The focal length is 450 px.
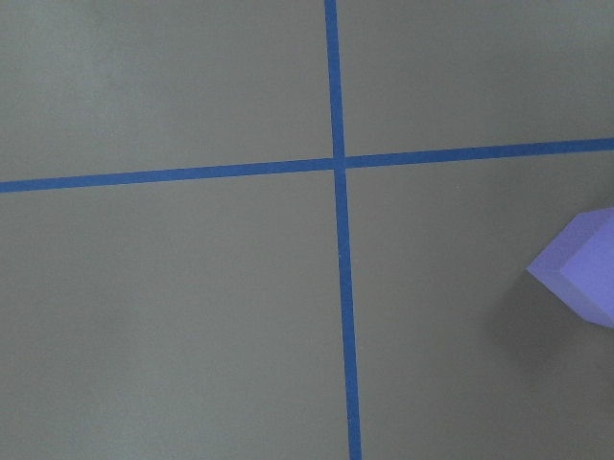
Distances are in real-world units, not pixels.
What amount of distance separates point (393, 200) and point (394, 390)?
6.13 inches

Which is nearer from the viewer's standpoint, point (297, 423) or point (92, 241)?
point (297, 423)

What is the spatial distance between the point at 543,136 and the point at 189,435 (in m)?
0.386

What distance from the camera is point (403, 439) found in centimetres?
36.1

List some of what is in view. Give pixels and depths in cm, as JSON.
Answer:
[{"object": "purple block", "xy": [579, 272], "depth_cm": 29.6}]

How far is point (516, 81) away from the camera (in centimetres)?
36.5

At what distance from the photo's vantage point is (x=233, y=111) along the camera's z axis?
387 millimetres

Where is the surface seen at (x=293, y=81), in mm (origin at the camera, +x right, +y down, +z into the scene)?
(-12, -129, 383)

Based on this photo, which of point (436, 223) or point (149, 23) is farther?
point (149, 23)

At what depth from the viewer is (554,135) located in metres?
0.360

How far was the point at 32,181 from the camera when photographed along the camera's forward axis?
40.3 centimetres

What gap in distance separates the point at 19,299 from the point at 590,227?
1.540 feet

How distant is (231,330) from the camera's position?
37.9 centimetres

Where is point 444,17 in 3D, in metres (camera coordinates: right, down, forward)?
(0.116, -0.180, 0.374)

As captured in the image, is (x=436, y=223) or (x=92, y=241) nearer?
(x=436, y=223)

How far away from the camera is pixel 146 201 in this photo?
1.286ft

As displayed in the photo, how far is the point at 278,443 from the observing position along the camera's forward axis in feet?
1.216

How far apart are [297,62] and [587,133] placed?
0.245 metres
